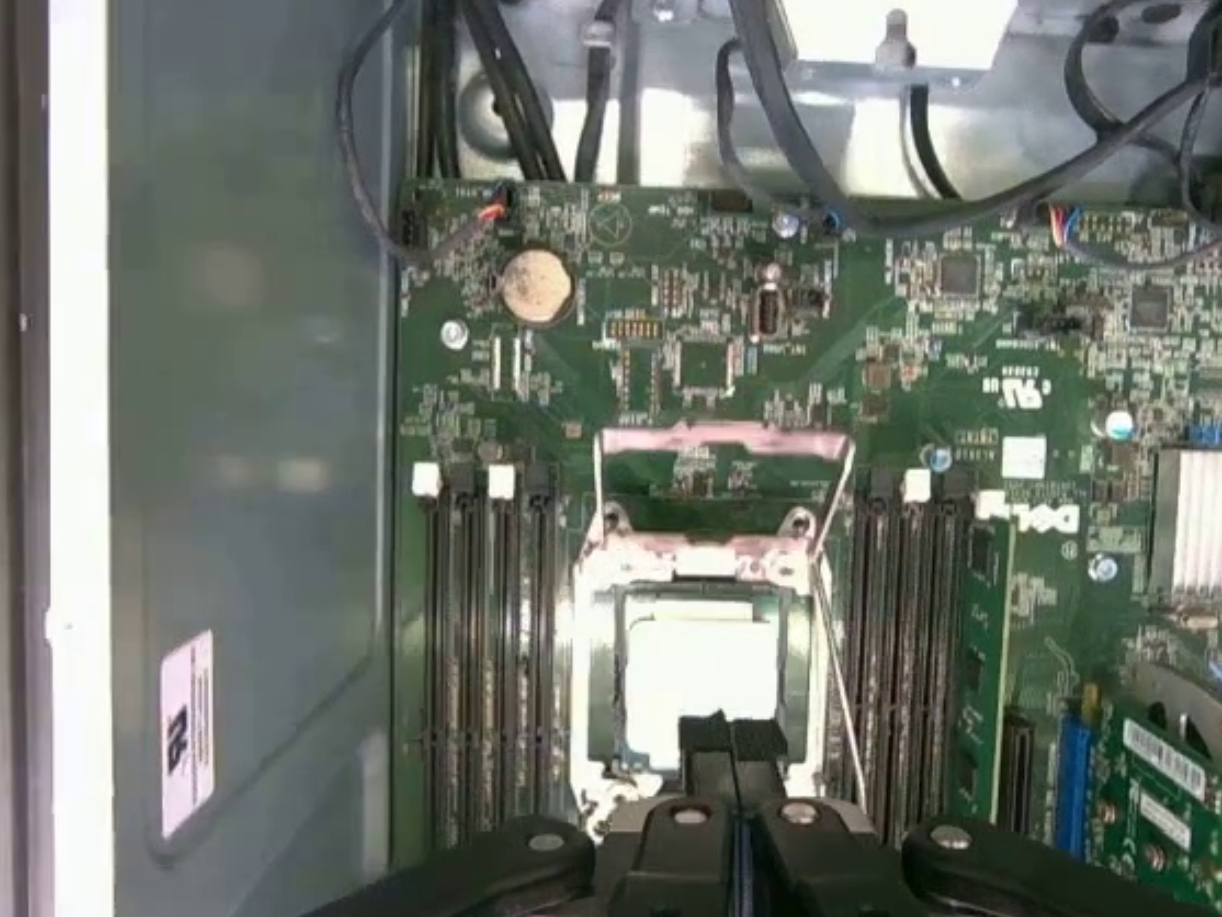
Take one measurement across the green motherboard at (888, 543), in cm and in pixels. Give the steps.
Actual size ≈ 17.0 cm
Edge pixels: (868, 801), (912, 241)
Size in the image = √((912 − 868)² + (801 − 241)²) = 562 px
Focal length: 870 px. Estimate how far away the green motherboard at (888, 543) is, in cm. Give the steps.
Depth = focal length × actual size ÷ size in the image = 870 × 17.0 ÷ 562 = 26.3 cm
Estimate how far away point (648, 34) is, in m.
0.263
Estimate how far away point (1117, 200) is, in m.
0.269
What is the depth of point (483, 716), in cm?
25.9
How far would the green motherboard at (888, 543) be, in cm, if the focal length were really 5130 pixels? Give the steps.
Depth = focal length × actual size ÷ size in the image = 5130 × 17.0 ÷ 562 = 155.2 cm
